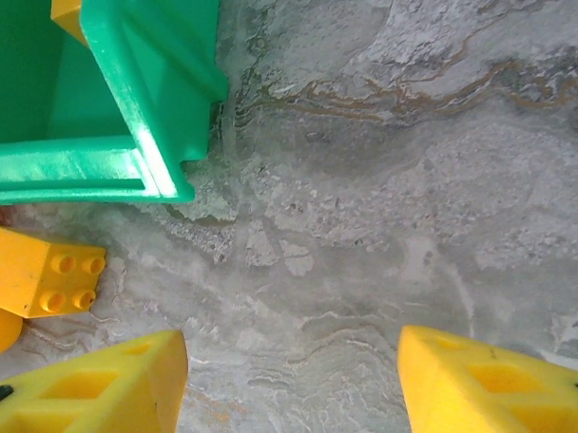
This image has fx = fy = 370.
<question>For alignment with the green container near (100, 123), what lateral step should the arm take?
(A) 9.9 cm to the left
(B) 9.9 cm to the right</question>
<answer>(A)</answer>
<question>Is the yellow lego near (36, 276) further left than the gripper is?
(A) Yes
(B) No</question>
<answer>(A)</answer>
<question>remaining end effector advance to the green container?
(A) 8.8 cm
(B) 12.4 cm</question>
<answer>(B)</answer>
<question>Along the gripper's forward direction, how far do the fingertips have left to the yellow lego near (36, 276)?
(A) 5.6 cm
(B) 3.3 cm</question>
<answer>(A)</answer>
<question>How much up-down offset separates the green container from the TCP's approach line in the tool frame?
(A) 2.8 cm up
(B) 2.8 cm down</question>
<answer>(A)</answer>
